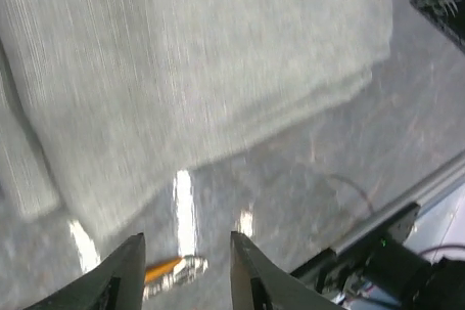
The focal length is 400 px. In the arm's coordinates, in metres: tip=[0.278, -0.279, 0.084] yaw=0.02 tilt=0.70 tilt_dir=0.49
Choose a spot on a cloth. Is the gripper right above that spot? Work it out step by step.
Cloth: at (156, 57)
Where the gripper would land: (104, 169)
Error right in the picture ~ 0.036 m
Error up in the picture ~ 0.046 m
Picture right, in the arm's axes = (cos(yaw), sin(yaw)) = (cos(0.02), sin(0.02)) = (1.000, 0.020)
Picture up, in the arm's axes = (-sin(yaw), cos(yaw)) = (-0.020, 1.000)
Move = error right * picture right + error up * picture up = 0.036 * (1.000, 0.020) + 0.046 * (-0.020, 1.000) = (0.035, 0.047) m
Target = tip + move = (0.278, -0.279) + (0.035, 0.047) = (0.313, -0.232) m
Length of the move = sqrt(0.035**2 + 0.047**2) = 0.059 m
Lined up (within 0.02 m)? 0.059 >= 0.02, so no
